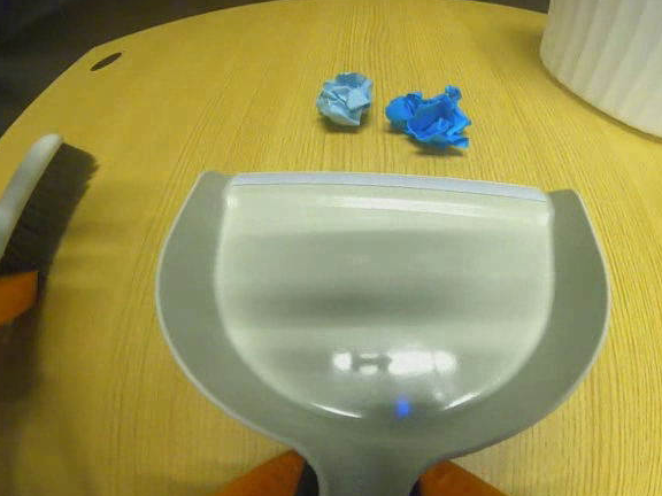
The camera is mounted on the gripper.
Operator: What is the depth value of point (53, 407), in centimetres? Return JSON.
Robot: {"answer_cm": 16.7}
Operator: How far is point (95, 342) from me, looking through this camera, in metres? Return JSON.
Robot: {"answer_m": 0.188}
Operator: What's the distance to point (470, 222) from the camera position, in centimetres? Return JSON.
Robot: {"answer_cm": 17.8}
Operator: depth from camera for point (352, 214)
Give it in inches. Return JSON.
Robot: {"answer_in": 7.3}
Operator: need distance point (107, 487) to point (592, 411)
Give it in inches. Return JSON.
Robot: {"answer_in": 10.7}
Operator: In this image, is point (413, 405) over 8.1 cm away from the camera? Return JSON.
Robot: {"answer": true}
